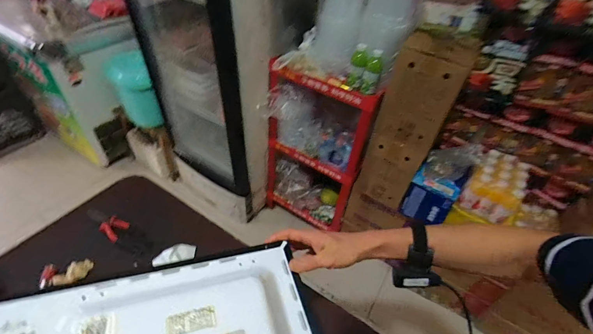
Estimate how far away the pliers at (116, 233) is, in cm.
77.4
